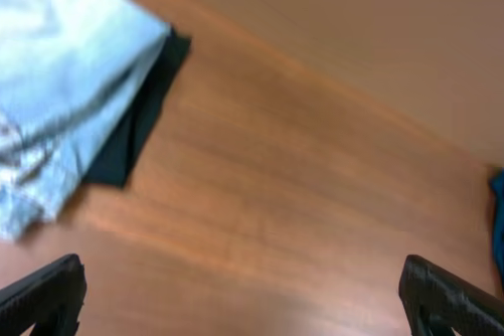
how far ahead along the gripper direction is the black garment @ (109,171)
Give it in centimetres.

24.4 centimetres

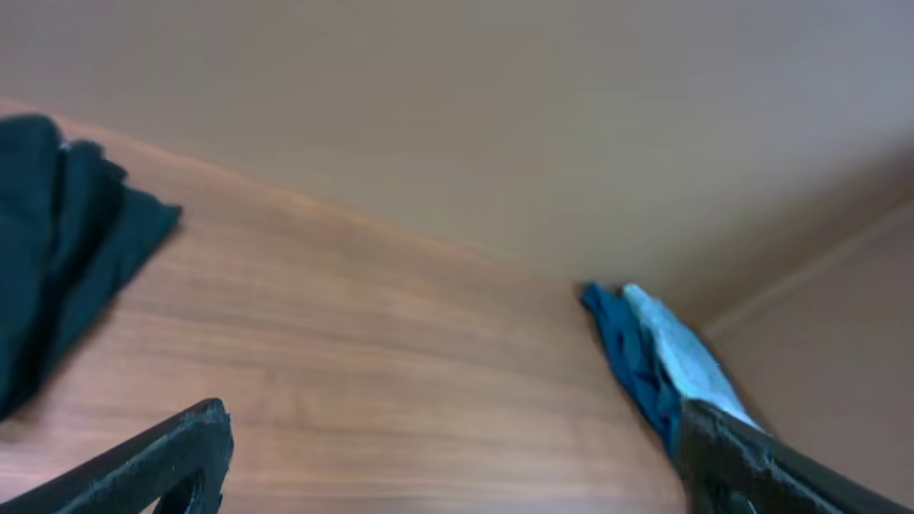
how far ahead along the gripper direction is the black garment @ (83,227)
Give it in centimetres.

25.7 centimetres

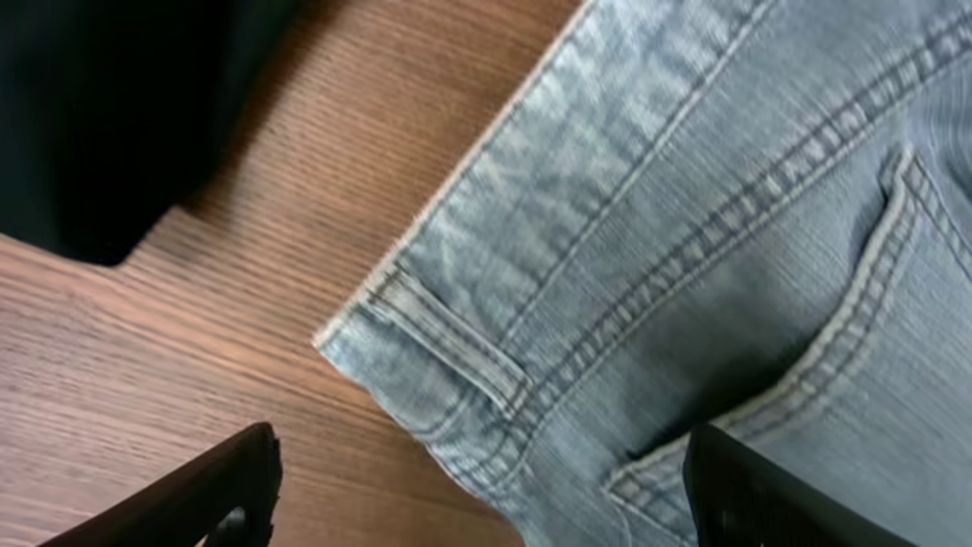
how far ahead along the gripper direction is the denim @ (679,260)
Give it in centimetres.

5.0 centimetres

